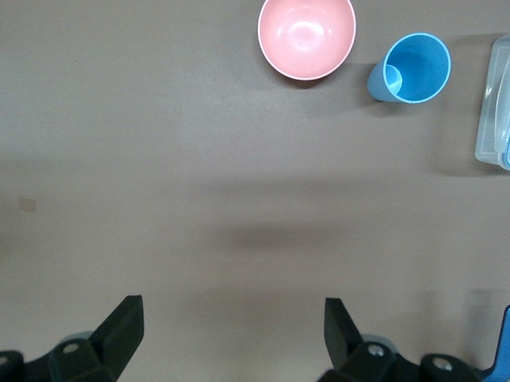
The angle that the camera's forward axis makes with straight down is 11 degrees.
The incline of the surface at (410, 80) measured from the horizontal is 83 degrees.
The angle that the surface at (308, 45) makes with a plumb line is 85 degrees.
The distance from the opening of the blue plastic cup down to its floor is 102 millimeters.
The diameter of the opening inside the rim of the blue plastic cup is 74 millimeters.
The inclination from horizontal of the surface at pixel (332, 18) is 45 degrees.
